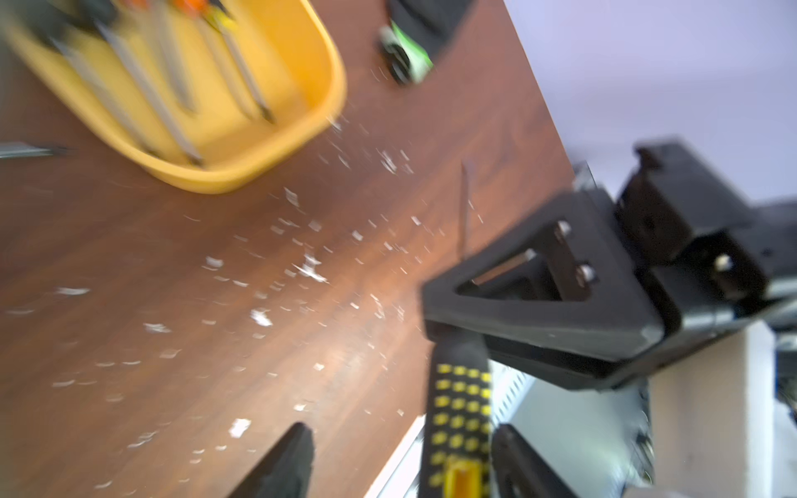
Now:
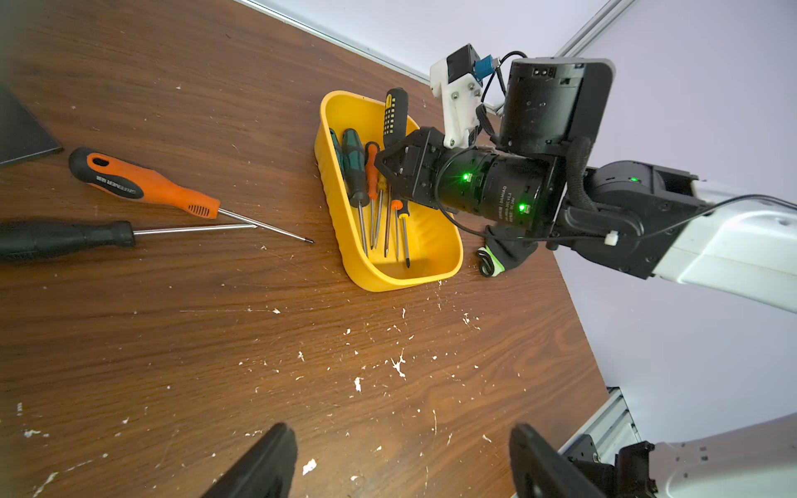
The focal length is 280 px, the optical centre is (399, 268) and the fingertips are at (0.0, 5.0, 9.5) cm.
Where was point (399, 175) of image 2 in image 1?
out of view
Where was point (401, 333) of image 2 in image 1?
[299, 228]
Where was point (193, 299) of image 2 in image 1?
out of view
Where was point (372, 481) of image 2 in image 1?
[324, 398]
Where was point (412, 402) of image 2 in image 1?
[344, 302]
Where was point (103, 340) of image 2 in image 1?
out of view
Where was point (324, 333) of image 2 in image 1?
[181, 284]
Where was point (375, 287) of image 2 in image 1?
[219, 188]
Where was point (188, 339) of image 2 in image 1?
out of view
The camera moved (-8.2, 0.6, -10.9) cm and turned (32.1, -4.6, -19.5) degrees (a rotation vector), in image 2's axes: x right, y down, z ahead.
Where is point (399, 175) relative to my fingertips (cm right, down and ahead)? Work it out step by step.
In image 1: out of view, so can't triangulate
Estimated depth ≈ 30.0 cm
Right of the camera ≈ 0.1 cm
Down from the camera ≈ -9.3 cm
From the fingertips = (right, down, depth) − fingertips = (0.1, -9.3, 30.0) − (0.0, 5.0, 9.5) = (0.1, -14.3, 20.5) cm
Between the fingers? no
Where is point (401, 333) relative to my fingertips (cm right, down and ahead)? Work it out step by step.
In image 1: (299, 228)
Lens distortion: small
Without the rotation = (299, 228) rotated by (-32.1, 4.6, 19.5) degrees = (312, 358)
Parallax in x = 312 − 401 = -89 px
Pixels from centre = 312 − 399 = -87 px
Depth = (focal length × move right − pixels from centre × move ahead) / parallax = (280 × (-8.2) − (-87) × (-10.9)) / (-89) = (-2296 − 948.3) / (-89) = -3244.3 / (-89) = 36.5 cm
Right of the camera ≈ 0.3 cm
Down from the camera ≈ 7.9 cm
From the fingertips = (right, down, depth) − fingertips = (0.3, 7.9, 36.5) − (0.0, 5.0, 9.5) = (0.3, 2.9, 27.0) cm
Between the fingers? no
